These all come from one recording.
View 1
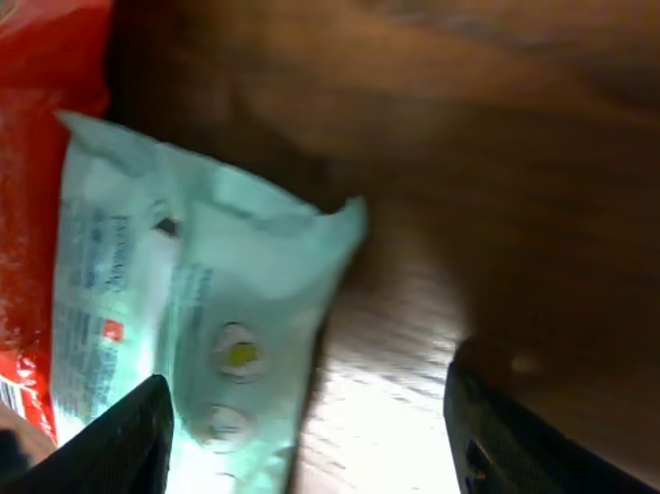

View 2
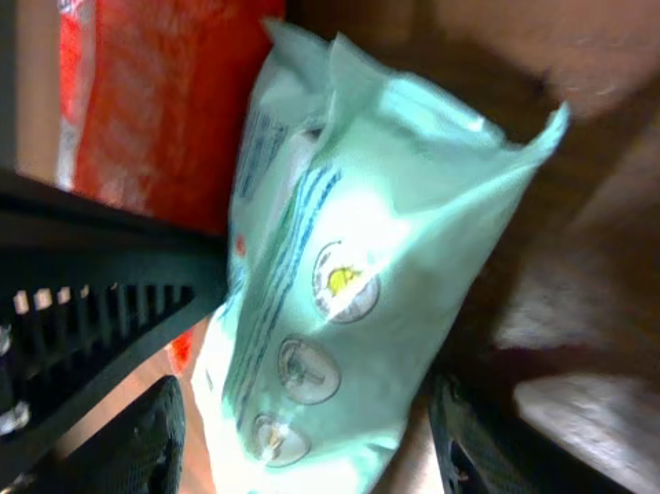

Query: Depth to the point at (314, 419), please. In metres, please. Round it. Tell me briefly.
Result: 0.09 m.
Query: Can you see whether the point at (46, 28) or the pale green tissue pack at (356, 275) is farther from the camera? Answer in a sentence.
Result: It's the point at (46, 28).
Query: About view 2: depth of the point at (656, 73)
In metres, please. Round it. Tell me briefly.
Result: 0.07 m.
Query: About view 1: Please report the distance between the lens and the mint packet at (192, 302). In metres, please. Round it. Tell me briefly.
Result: Somewhere near 0.10 m.
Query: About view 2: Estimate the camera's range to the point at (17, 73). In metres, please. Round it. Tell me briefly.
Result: Looks like 0.33 m.
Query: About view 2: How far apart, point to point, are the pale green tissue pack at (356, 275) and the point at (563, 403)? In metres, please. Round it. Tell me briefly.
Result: About 0.04 m, straight-line.
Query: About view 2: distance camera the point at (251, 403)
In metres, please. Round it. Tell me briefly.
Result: Around 0.09 m.
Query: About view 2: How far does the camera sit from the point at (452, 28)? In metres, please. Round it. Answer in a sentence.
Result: I'd say 0.09 m.
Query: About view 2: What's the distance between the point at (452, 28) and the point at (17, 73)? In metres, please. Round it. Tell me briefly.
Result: About 0.37 m, straight-line.
